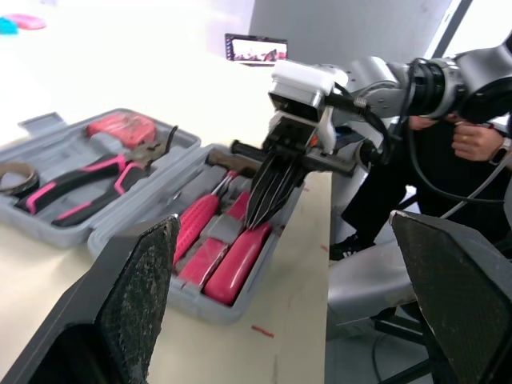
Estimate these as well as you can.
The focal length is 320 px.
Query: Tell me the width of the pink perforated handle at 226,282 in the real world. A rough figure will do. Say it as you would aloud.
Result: Twenty millimetres
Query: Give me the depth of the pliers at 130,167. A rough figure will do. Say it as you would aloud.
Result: Two hundred eighty-three millimetres
